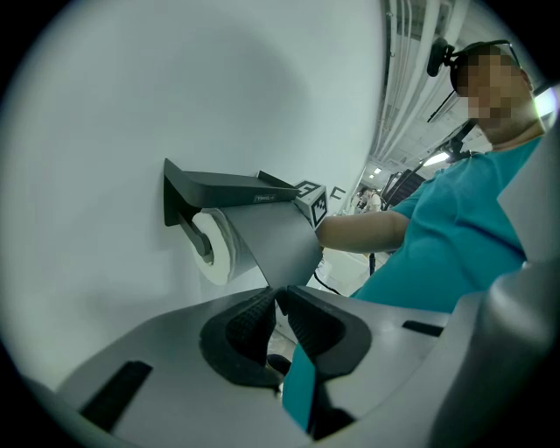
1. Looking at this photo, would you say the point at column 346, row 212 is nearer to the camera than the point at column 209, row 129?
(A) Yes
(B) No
(B) No
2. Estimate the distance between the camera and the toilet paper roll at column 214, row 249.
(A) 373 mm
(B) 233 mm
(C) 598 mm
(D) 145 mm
(D) 145 mm
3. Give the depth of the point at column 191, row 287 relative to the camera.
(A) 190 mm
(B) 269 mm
(B) 269 mm
